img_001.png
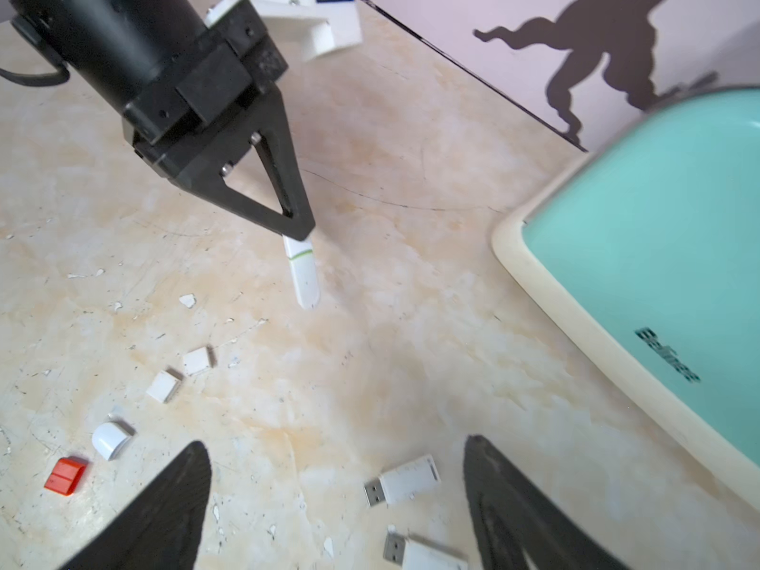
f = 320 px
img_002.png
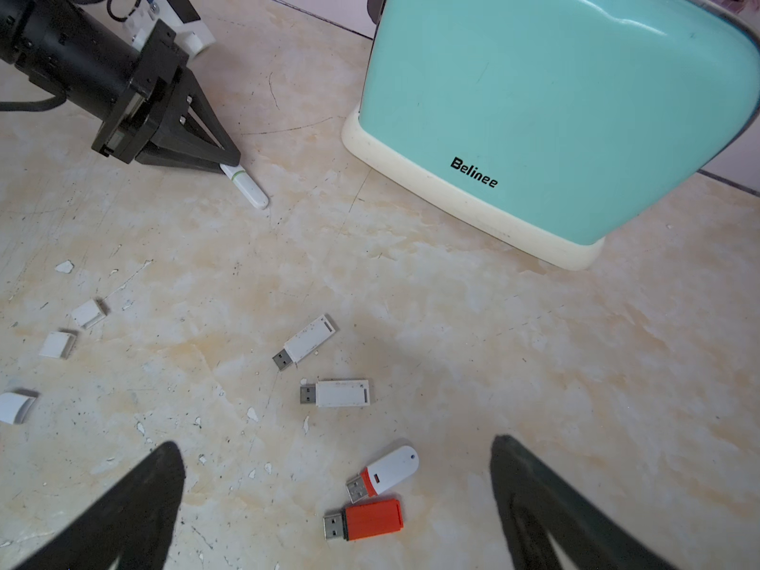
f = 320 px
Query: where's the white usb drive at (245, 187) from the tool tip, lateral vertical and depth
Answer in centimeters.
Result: 9.1 centimeters to the left, 2.0 centimeters up, 25.2 centimeters forward
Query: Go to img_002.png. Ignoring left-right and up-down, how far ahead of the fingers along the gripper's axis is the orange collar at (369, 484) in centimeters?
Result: 7.7 centimeters
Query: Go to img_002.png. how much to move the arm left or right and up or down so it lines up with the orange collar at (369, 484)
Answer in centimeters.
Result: 2.2 centimeters to the right, 13.4 centimeters down
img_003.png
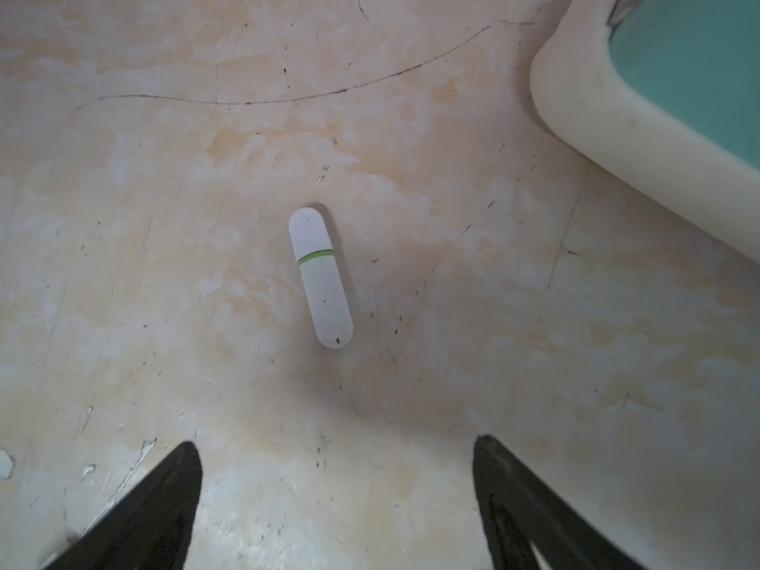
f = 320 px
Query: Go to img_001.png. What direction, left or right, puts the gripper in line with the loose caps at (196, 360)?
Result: left
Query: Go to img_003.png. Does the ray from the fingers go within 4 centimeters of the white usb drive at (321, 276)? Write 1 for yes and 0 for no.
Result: 1
